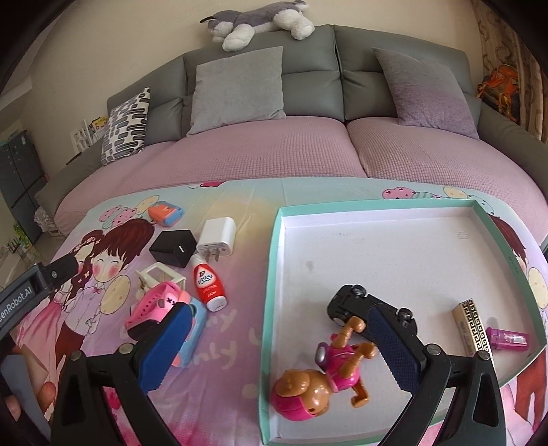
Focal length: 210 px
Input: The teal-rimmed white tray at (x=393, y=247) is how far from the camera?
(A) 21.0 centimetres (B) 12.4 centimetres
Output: A
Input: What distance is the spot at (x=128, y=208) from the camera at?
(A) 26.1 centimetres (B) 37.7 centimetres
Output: B
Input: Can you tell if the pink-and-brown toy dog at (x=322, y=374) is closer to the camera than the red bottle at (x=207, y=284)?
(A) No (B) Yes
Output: B
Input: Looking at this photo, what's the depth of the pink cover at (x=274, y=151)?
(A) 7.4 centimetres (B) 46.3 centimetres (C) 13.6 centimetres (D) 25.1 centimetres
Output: B
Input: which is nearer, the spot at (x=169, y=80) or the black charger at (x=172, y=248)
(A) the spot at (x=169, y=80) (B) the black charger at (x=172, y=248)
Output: B
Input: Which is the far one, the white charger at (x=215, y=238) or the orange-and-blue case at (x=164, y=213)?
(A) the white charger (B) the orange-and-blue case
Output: B
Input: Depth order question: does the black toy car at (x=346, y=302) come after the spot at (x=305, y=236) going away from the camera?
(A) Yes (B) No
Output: B
